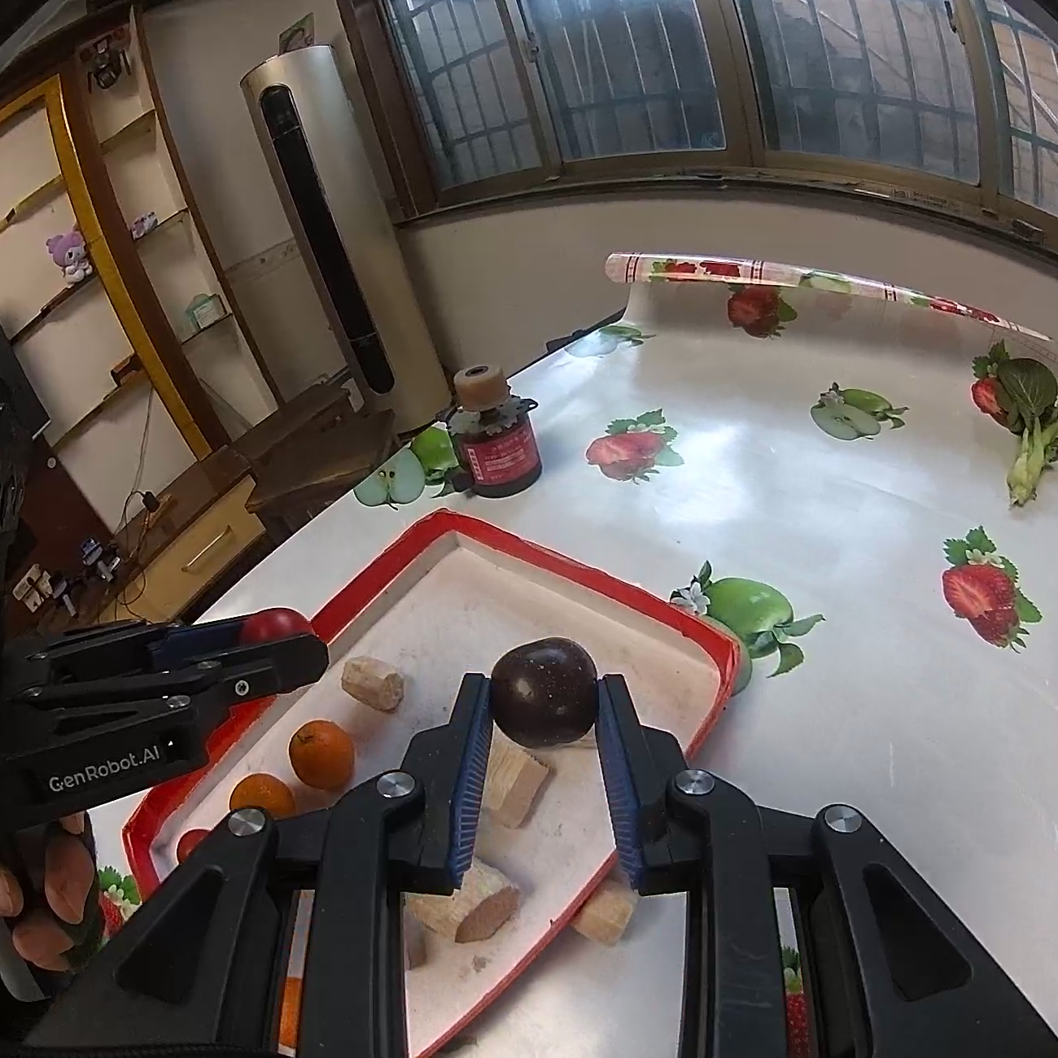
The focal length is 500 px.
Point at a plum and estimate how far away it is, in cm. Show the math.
Pixel: (542, 684)
Endpoints: (544, 639), (544, 747)
Span in the image = 747 - 639 = 108 px
True span: about 2.7 cm
Distance = focal length * true span / span in the image = 500 * 2.7 / 108 = 12.5 cm
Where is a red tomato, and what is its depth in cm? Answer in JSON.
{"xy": [280, 622], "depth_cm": 17.0}
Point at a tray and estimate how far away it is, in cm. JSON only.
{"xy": [456, 592], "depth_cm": 29.8}
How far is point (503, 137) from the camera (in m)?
1.358
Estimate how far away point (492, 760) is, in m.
0.191
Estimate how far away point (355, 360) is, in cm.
174.6
